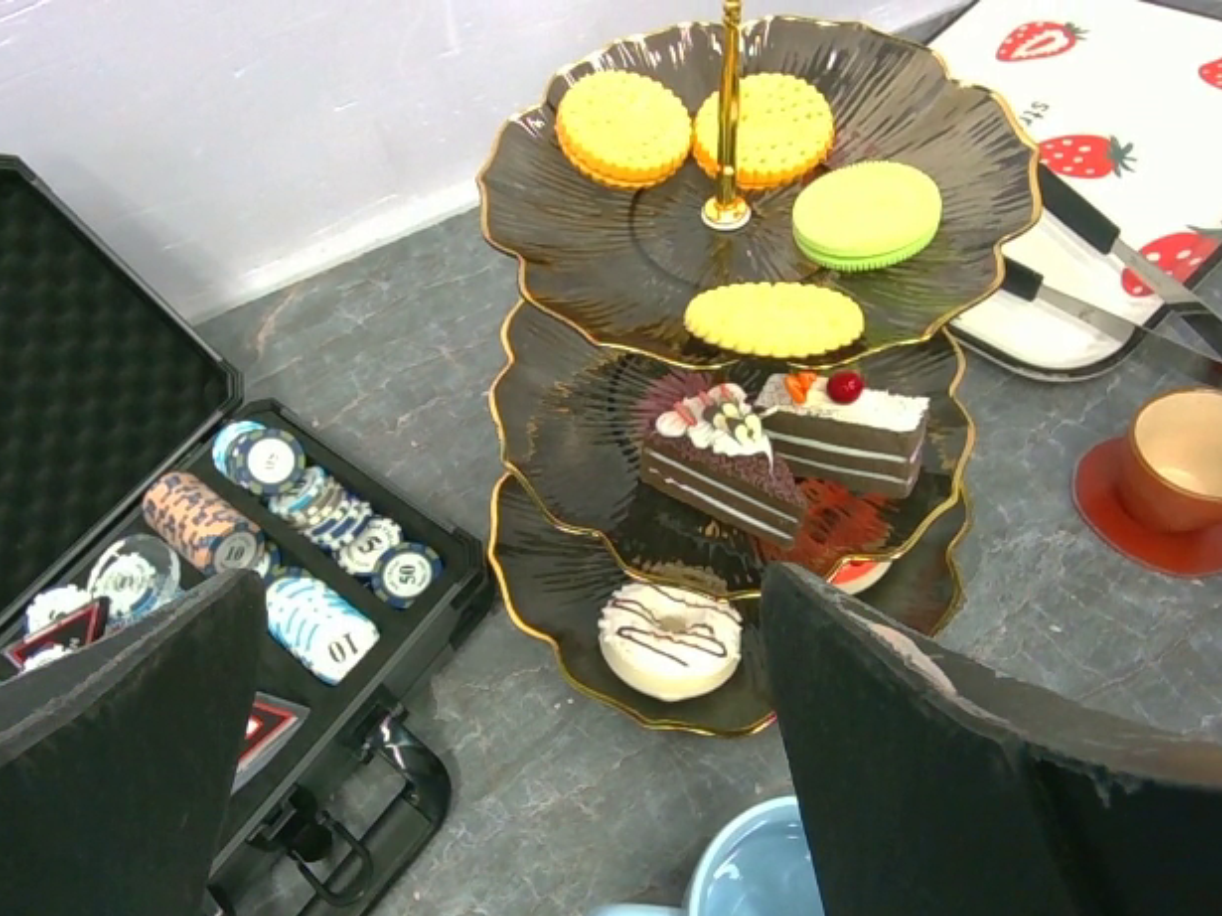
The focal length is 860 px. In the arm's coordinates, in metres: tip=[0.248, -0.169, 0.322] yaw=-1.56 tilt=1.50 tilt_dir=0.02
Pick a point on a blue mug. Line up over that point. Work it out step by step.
Blue mug: at (750, 913)
Going straight down, the gripper lands at: (654, 897)
Offset right in the image ≈ 0.042 m
Offset up in the image ≈ -0.012 m
Image right, in the arm's axes = (cos(yaw), sin(yaw)) = (cos(-1.56), sin(-1.56)) = (0.011, -1.000)
Image up, in the arm's axes = (-sin(yaw), cos(yaw)) = (1.000, 0.011)
Move = offset right × image right + offset up × image up = 0.042 × (0.011, -1.000) + (-0.012) × (1.000, 0.011) = (-0.012, -0.042) m
Goal = tip + move = (0.248, -0.169) + (-0.012, -0.042) = (0.236, -0.211) m
Length of the move = √((-0.012)² + (-0.042)²) = 0.044 m
Lined up before the move (within 0.02 m)? 0.044 ≥ 0.02, so no
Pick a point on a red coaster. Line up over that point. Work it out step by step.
Red coaster: at (1205, 551)
Going straight down, the gripper lands at: (654, 897)
Offset right in the image ≈ 0.291 m
Offset up in the image ≈ 0.142 m
Image right, in the arm's axes = (cos(yaw), sin(yaw)) = (cos(-1.56), sin(-1.56)) = (0.011, -1.000)
Image up, in the arm's axes = (-sin(yaw), cos(yaw)) = (1.000, 0.011)
Move = offset right × image right + offset up × image up = 0.291 × (0.011, -1.000) + 0.142 × (1.000, 0.011) = (0.145, -0.289) m
Goal = tip + move = (0.248, -0.169) + (0.145, -0.289) = (0.393, -0.458) m
Length of the move = √(0.145² + (-0.289)²) = 0.323 m
Lined up before the move (within 0.02 m)? 0.323 ≥ 0.02, so no
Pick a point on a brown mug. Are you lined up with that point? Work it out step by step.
Brown mug: at (1211, 448)
Going straight down, the gripper lands at: (654, 897)
Offset right in the image ≈ 0.282 m
Offset up in the image ≈ 0.167 m
Image right, in the arm's axes = (cos(yaw), sin(yaw)) = (cos(-1.56), sin(-1.56)) = (0.011, -1.000)
Image up, in the arm's axes = (-sin(yaw), cos(yaw)) = (1.000, 0.011)
Move = offset right × image right + offset up × image up = 0.282 × (0.011, -1.000) + 0.167 × (1.000, 0.011) = (0.170, -0.280) m
Goal = tip + move = (0.248, -0.169) + (0.170, -0.280) = (0.418, -0.449) m
Length of the move = √(0.170² + (-0.280)²) = 0.328 m
Lined up (within 0.02 m)? 0.328 ≥ 0.02, so no
